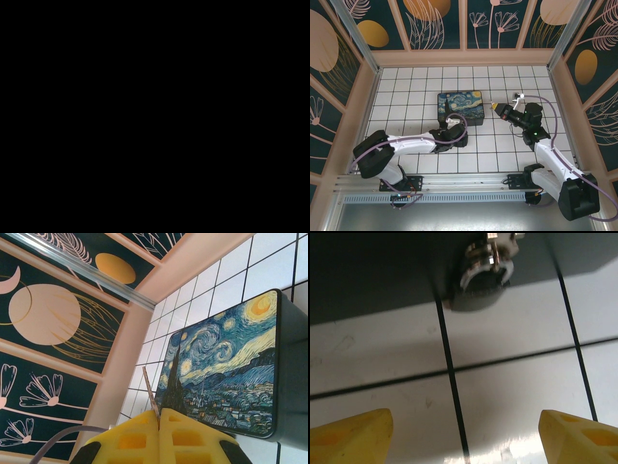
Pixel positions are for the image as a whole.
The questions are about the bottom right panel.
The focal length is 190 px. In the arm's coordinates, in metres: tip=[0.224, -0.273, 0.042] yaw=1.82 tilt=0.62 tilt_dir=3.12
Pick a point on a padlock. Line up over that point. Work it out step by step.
Padlock: pixel (486, 276)
Where the gripper would land: (455, 407)
Gap right in the picture ≈ 0.009 m
Gap up in the picture ≈ 0.071 m
Picture right, in the arm's axes = (cos(yaw), sin(yaw)) = (cos(1.82), sin(1.82)) = (-0.247, 0.969)
Picture up, in the arm's axes = (-sin(yaw), cos(yaw)) = (-0.969, -0.247)
Move = gap right * picture right + gap up * picture up = 0.009 * (-0.247, 0.969) + 0.071 * (-0.969, -0.247) = (-0.071, -0.009) m
New position = tip + move = (0.224, -0.273) + (-0.071, -0.009) = (0.153, -0.282) m
Distance to move = sqrt((-0.071)^2 + (-0.009)^2) = 0.072 m
Lined up before moving (within 0.02 m)? 0.072 >= 0.02, so no
